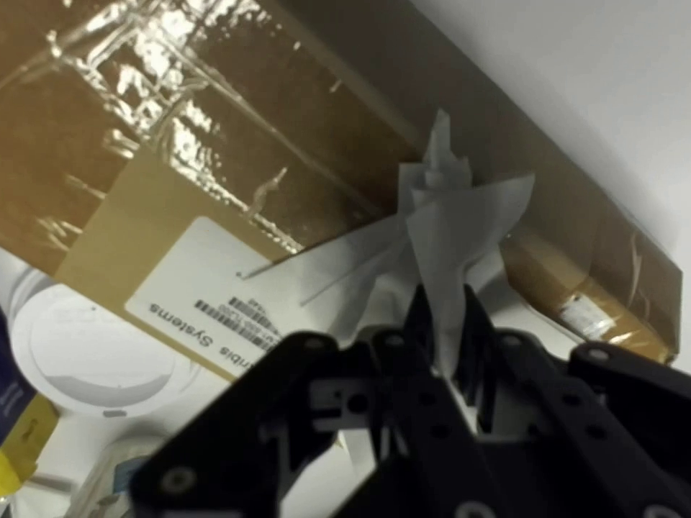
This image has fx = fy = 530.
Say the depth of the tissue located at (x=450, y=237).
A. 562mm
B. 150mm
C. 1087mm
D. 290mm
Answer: B. 150mm
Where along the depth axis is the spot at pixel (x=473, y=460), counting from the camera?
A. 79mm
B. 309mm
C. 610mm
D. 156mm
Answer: A. 79mm
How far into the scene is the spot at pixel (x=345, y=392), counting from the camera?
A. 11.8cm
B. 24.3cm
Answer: A. 11.8cm
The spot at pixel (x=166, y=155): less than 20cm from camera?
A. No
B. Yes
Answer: B. Yes
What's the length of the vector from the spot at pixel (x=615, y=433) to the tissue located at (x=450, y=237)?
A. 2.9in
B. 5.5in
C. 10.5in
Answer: A. 2.9in
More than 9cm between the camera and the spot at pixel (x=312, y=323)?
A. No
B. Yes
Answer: B. Yes
